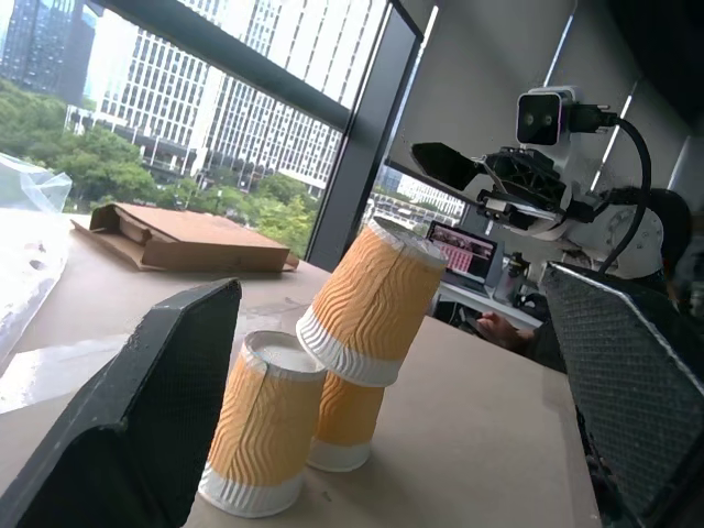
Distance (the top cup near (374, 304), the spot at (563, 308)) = 177 mm
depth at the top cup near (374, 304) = 268 mm
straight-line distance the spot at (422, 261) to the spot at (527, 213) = 175 mm
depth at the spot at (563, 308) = 95 mm
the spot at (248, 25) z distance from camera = 1161 mm
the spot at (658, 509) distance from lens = 62 mm
